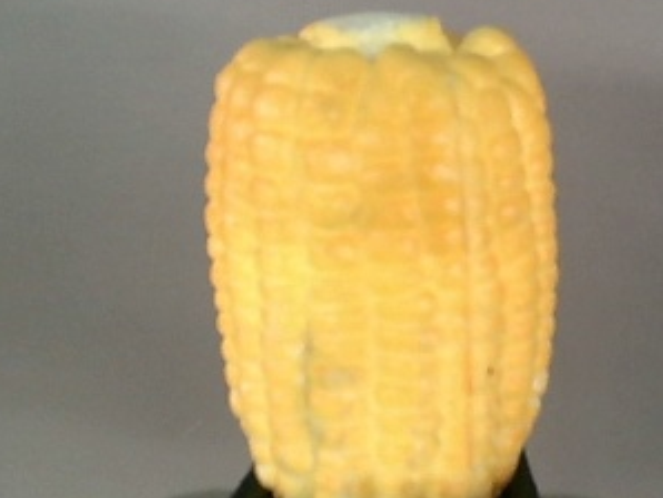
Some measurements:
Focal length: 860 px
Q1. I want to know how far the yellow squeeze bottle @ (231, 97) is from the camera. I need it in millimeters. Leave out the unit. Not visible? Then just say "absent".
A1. absent

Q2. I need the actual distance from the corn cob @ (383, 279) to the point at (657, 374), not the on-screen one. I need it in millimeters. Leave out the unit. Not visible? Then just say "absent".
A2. 242

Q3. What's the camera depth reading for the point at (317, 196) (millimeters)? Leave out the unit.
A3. 104

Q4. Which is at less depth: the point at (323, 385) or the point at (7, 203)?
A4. point at (323, 385)

